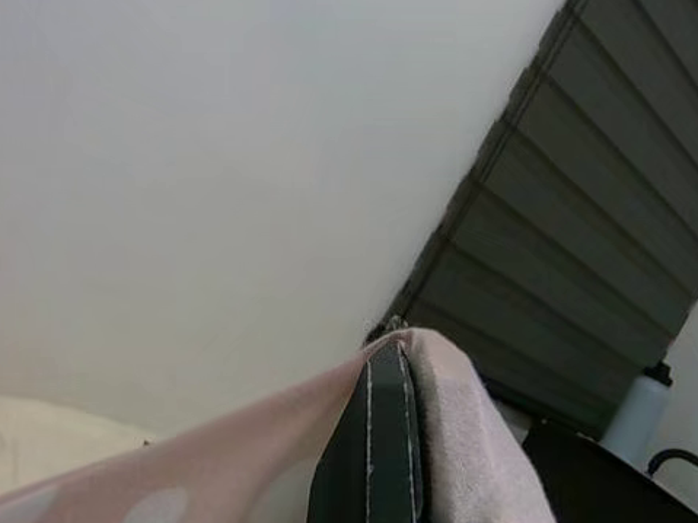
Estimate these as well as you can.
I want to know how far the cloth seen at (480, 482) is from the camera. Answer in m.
Around 0.076 meters.
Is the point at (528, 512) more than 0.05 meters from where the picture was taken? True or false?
True.
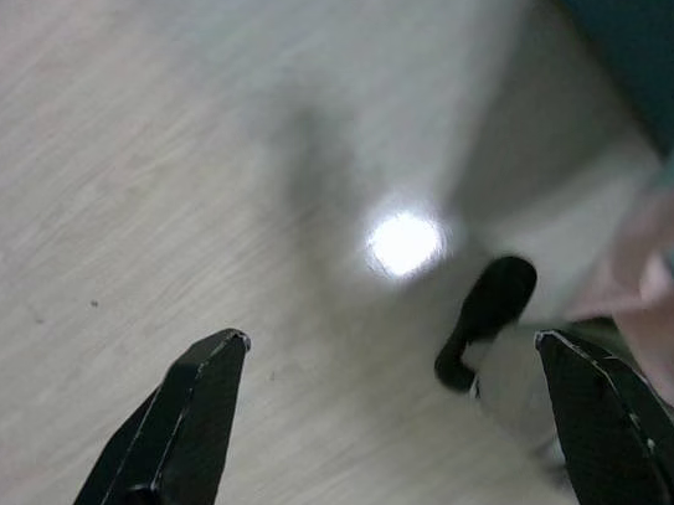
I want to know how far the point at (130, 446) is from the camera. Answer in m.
Around 0.074 meters.
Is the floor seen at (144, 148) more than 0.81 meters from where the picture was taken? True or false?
False.
